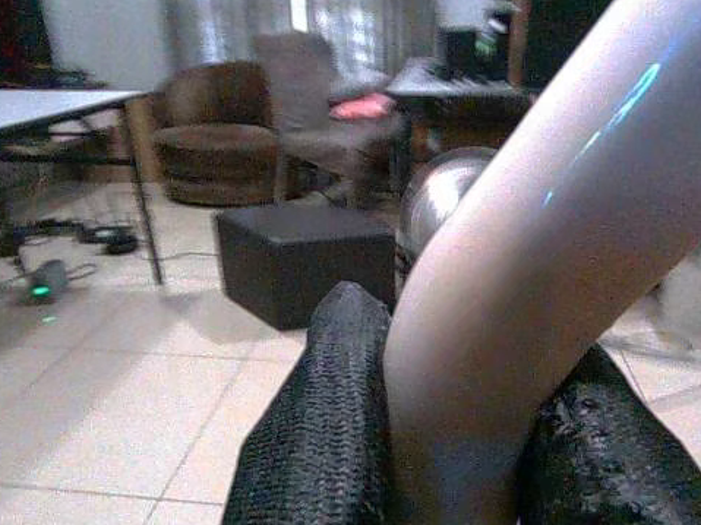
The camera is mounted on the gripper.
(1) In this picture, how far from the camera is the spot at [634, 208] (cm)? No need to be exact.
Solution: 6 centimetres
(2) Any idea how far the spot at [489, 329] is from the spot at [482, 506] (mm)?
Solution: 24 millimetres
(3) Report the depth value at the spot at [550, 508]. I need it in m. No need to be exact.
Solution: 0.06 metres
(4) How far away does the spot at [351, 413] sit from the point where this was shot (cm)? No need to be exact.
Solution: 6 centimetres
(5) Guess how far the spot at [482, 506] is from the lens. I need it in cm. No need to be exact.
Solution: 7 centimetres
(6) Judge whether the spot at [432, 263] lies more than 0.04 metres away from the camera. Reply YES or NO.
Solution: YES
